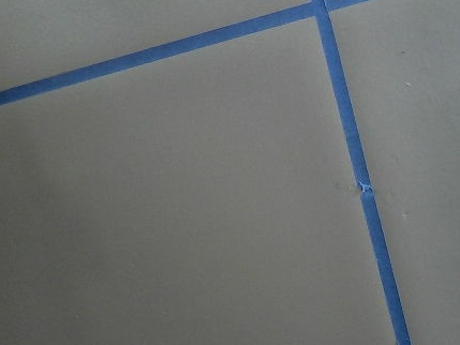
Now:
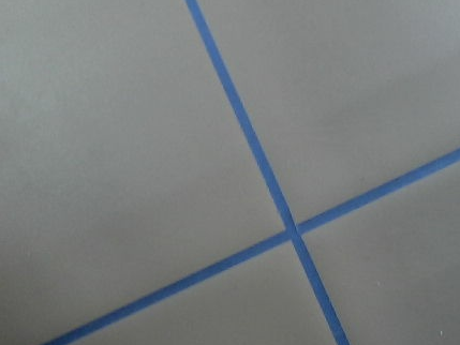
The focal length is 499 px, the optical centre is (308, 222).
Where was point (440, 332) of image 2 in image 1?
out of view
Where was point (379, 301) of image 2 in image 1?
[404, 104]
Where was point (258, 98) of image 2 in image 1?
out of view
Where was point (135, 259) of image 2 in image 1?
[124, 8]
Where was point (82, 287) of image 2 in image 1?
[56, 31]
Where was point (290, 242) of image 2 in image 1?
[313, 18]
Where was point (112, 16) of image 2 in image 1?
out of view
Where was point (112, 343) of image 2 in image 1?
[86, 103]
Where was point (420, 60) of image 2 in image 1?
out of view
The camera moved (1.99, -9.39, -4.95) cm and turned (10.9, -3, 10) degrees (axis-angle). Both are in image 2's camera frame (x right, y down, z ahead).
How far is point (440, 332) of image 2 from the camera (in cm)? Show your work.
Match in image 1: out of view, so can't triangulate
Depth ~ 40.6 cm
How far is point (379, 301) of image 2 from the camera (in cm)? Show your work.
Match in image 1: (404, 104)
Lens distortion: small
Without the rotation = (404, 104) rotated by (-10.9, 3, -10) degrees = (415, 183)
Disparity in y = 183 - 301 = -118 px
Pixels from centre = 183 - 222 = -39 px
Depth = (focal length * move down - pixels from centre * move ahead) / disparity = (499 * (-9.39) - (-39) * (-4.95)) / (-118) = (-4685.61 - 193.05) / (-118) = -4878.66 / (-118) = 41.3 cm
